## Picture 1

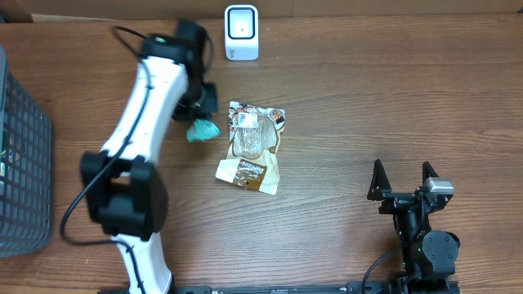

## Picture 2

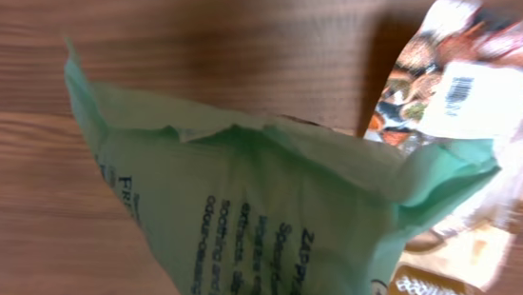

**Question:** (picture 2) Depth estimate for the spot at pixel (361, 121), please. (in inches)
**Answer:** 8 inches, roughly.

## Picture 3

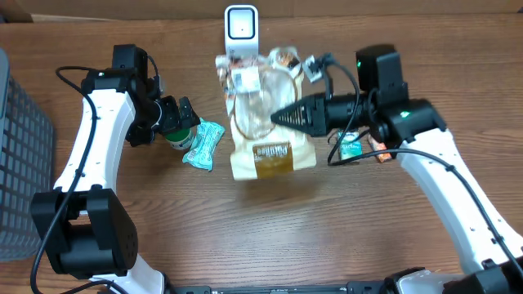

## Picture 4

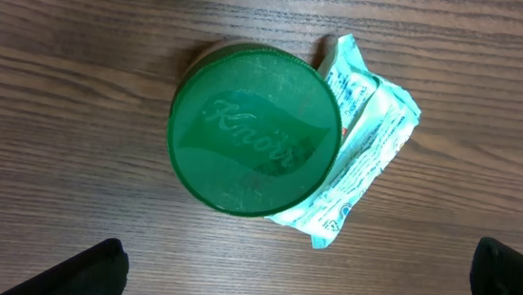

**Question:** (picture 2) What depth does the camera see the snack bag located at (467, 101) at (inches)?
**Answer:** About 6 inches from the camera.

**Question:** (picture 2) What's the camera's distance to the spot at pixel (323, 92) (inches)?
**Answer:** Maybe 7 inches.

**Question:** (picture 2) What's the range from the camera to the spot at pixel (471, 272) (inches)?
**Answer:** About 8 inches.

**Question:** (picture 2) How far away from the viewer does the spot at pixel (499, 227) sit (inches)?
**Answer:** It's about 8 inches away.

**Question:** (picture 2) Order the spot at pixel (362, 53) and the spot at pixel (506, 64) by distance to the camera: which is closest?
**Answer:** The nearer one is the spot at pixel (506, 64).

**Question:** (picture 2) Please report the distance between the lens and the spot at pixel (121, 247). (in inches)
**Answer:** The spot at pixel (121, 247) sits about 9 inches away.

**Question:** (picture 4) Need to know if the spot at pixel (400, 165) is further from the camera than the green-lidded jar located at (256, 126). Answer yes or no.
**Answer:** Yes.

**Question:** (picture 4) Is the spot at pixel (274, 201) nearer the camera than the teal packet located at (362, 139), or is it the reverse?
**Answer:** I'd say the spot at pixel (274, 201).

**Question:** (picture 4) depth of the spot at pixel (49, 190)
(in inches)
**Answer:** 8 inches, roughly.

